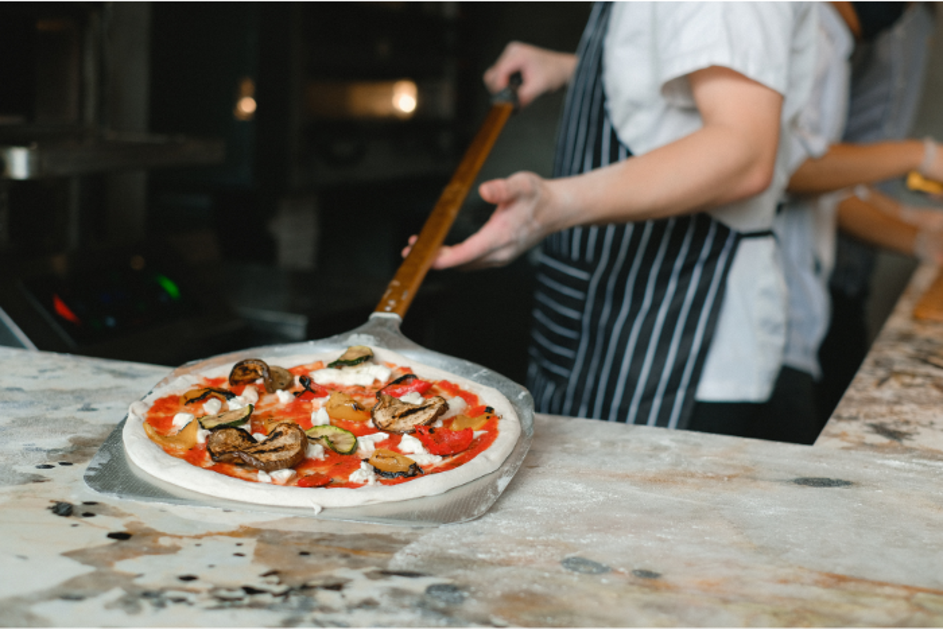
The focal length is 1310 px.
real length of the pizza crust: 11.6 inches.
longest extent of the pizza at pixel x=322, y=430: 12.9 inches.
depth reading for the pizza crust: 38.3 inches.
